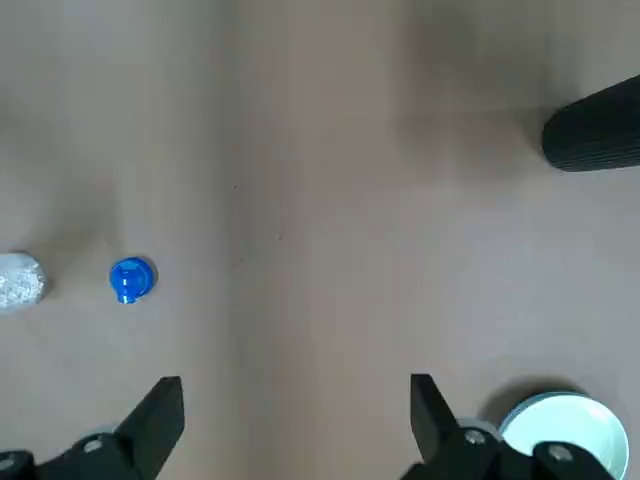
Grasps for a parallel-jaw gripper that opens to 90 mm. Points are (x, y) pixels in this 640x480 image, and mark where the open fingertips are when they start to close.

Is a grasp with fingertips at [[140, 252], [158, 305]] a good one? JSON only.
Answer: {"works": false, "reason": "slips"}

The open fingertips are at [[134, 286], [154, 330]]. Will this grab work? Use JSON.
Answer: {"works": false, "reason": "finger_hits_object"}

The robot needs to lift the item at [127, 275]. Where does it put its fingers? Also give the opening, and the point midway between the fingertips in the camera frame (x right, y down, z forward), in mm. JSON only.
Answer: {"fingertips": [[123, 252], [145, 303]], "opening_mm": 87, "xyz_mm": [-292, 56, 602]}

